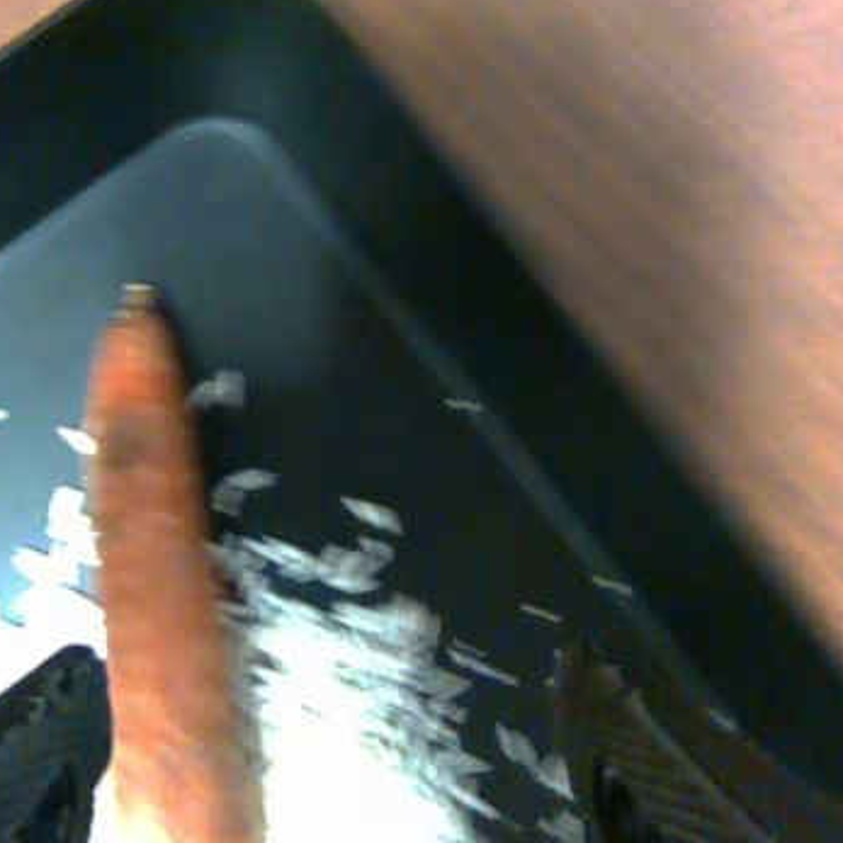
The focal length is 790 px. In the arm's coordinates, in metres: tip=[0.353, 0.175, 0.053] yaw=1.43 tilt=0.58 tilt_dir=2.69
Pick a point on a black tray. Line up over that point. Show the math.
Black tray: pixel (178, 146)
Going straight down, the gripper lands at: (262, 606)
Offset right in the image ≈ -0.018 m
Offset up in the image ≈ 0.091 m
Image right, in the arm's axes = (cos(yaw), sin(yaw)) = (cos(1.43), sin(1.43)) = (0.140, 0.990)
Image up, in the arm's axes = (-sin(yaw), cos(yaw)) = (-0.990, 0.140)
Move = offset right * image right + offset up * image up = -0.018 * (0.140, 0.990) + 0.091 * (-0.990, 0.140) = (-0.093, -0.005) m
Target = tip + move = (0.353, 0.175) + (-0.093, -0.005) = (0.260, 0.170) m
Length of the move = sqrt((-0.093)^2 + (-0.005)^2) = 0.093 m
Lined up to begin with (within 0.02 m)? 0.093 >= 0.02, so no
